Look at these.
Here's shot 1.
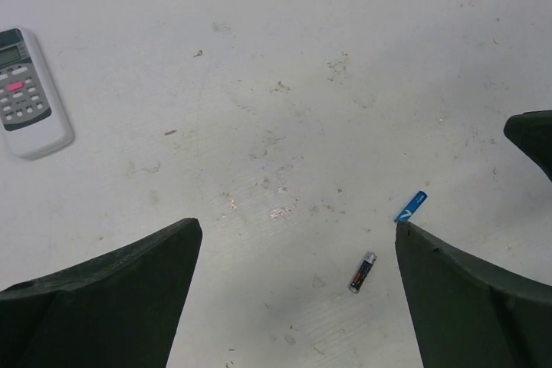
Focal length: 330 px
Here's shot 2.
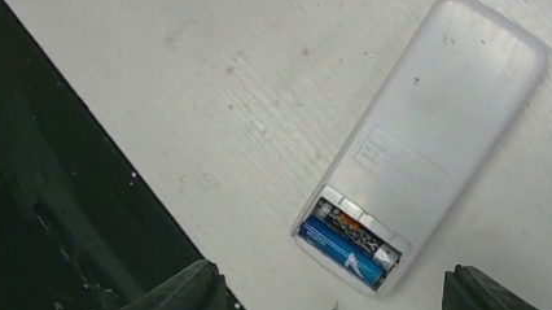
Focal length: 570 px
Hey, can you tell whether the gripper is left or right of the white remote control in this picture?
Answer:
left
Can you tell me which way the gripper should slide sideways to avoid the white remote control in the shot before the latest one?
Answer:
right
